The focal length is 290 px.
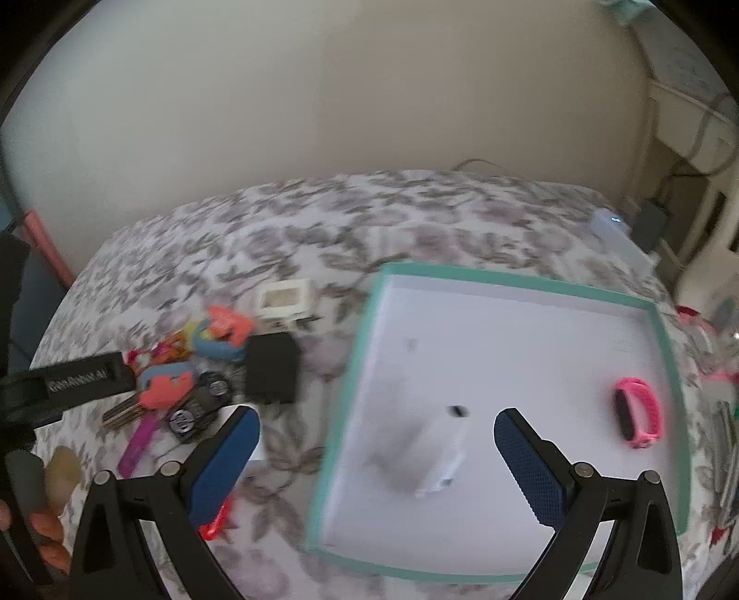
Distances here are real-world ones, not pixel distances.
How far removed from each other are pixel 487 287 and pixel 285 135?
0.444 metres

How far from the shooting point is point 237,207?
1.418 ft

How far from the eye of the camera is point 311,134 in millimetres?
413

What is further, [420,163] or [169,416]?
[420,163]

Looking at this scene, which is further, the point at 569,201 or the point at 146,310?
the point at 569,201

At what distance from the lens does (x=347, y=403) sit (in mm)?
183

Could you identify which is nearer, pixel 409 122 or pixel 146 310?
pixel 146 310

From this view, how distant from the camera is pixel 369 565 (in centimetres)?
12.1

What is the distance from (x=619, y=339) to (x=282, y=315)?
12.65 inches

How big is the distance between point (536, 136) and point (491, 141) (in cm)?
8.6

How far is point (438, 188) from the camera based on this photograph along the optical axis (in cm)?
37.7

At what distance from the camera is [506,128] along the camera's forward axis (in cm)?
35.5

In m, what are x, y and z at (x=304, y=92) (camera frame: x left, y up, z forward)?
(0.118, 0.395, 0.349)

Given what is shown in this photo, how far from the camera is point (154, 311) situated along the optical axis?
0.992 ft

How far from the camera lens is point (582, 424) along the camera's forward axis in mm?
167

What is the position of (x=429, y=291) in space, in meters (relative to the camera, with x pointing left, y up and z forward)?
(-0.051, 0.031, 0.259)

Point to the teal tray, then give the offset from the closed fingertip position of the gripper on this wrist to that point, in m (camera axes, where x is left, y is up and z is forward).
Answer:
[508,277], offset (-0.116, 0.079, 0.099)

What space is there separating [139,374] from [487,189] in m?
0.505

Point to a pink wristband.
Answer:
(639, 410)
